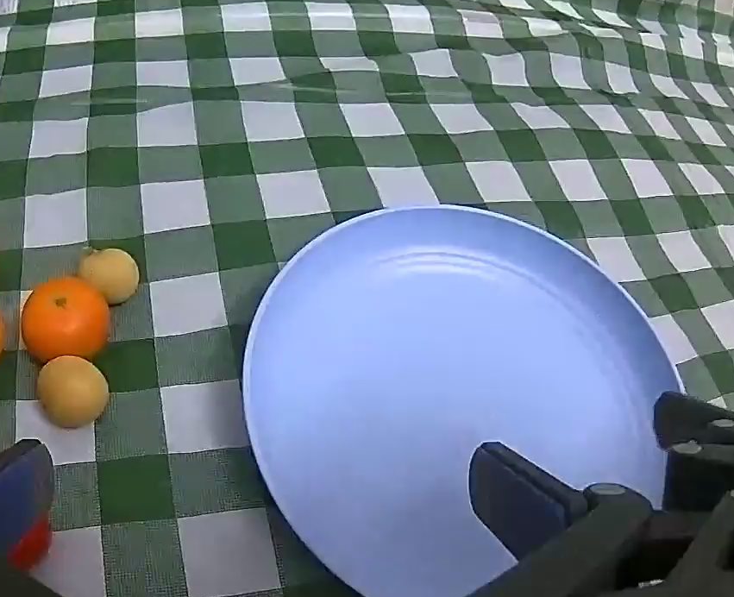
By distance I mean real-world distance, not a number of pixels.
Prompt: Measure the straight-line distance from the spot at (648,116) to the spot at (98,34). A rough figure will do.
Response: About 16 inches.

Prompt: Distance from camera: which is greater, the spot at (24,271) or the spot at (565,45)?
Response: The spot at (565,45).

Prompt: If I'm looking through this camera, how far away is the spot at (98,34)? A rough figure will do.
Response: About 15 inches.

